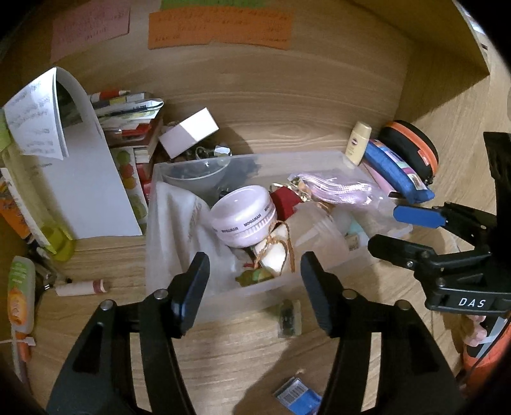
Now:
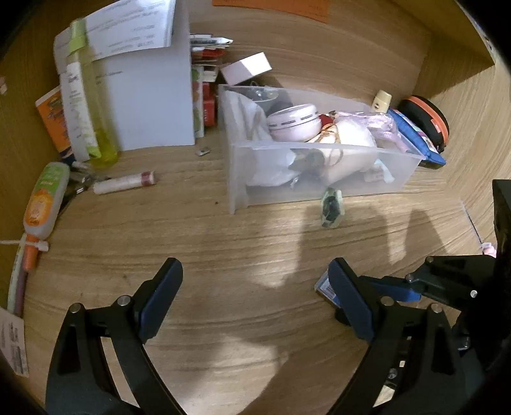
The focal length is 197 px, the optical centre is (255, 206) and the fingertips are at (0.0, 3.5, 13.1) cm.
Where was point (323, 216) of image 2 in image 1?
[279, 328]
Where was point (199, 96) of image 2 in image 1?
[136, 181]
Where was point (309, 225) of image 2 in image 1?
[264, 339]
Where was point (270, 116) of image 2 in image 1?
[211, 214]
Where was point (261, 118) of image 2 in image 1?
[201, 215]
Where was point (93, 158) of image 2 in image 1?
[50, 253]
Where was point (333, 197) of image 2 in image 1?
[290, 310]
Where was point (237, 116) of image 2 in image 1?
[163, 236]
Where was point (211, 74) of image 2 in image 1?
[144, 153]
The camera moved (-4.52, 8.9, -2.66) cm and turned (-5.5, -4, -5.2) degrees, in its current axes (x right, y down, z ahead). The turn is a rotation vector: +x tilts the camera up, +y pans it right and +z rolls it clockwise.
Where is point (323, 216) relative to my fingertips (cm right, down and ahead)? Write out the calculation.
Same point in image 1: (279, 328)
Lens distortion: too large to triangulate
Depth by eye: about 19.1 cm
Right of the camera: about 6.9 cm
Down from the camera: about 1.0 cm
From the fingertips = (right, down, depth) - fingertips = (6.9, 1.0, 19.1) - (0.0, 3.5, 13.1) = (6.9, -2.5, 6.0) cm
Is that point where the fingertips would close? no
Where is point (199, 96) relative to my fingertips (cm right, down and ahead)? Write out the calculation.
Same point in image 1: (136, 181)
Lens distortion: too large to triangulate
Depth by eye: about 22.9 cm
Right of the camera: about -7.6 cm
Down from the camera: about -14.9 cm
From the fingertips = (right, down, depth) - fingertips = (-7.6, -14.9, 22.9) - (0.0, 3.5, 13.1) = (-7.6, -18.4, 9.8) cm
Is that point where the fingertips would close? no
